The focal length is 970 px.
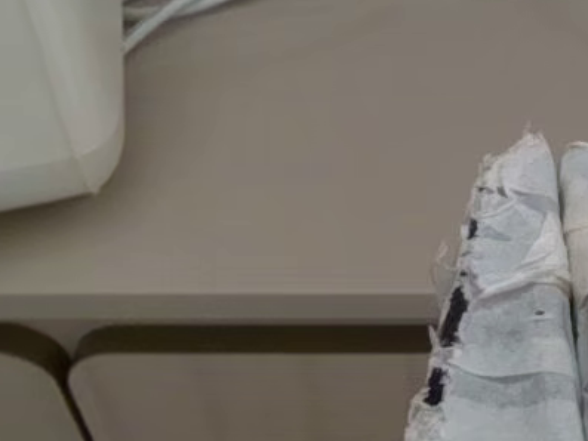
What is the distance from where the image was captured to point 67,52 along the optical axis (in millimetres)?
350

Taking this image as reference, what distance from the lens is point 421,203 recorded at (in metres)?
0.408

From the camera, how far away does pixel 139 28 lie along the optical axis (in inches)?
19.80

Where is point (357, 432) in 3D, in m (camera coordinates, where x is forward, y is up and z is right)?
(0.434, -0.095, 0.030)

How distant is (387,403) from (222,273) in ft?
0.300

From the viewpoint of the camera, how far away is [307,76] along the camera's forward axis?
1.564 ft

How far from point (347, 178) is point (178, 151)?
3.07 inches

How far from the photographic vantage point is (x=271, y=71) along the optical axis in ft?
1.580

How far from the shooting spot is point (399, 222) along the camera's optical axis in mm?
401

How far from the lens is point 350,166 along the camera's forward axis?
1.403 ft

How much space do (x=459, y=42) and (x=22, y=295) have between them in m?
0.237

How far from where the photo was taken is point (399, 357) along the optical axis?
39.5 cm

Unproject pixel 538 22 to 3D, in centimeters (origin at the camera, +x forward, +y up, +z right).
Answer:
(49.0, 10.3, 12.7)

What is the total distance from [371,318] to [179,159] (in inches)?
4.64

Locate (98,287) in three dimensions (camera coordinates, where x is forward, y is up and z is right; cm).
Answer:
(39.6, -2.6, -7.3)

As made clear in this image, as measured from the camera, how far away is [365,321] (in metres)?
0.390
